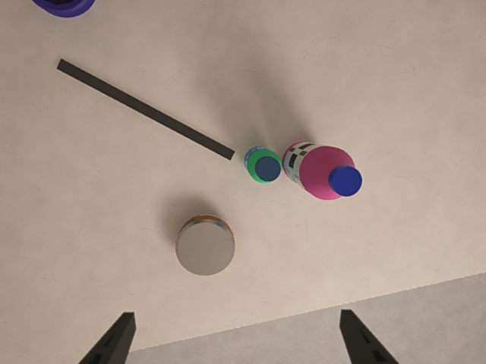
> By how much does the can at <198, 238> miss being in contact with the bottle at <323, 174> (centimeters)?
11 cm
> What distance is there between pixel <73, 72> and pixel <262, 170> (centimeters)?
29 cm
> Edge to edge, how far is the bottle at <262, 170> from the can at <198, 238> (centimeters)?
8 cm
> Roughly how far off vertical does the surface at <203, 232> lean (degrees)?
90 deg
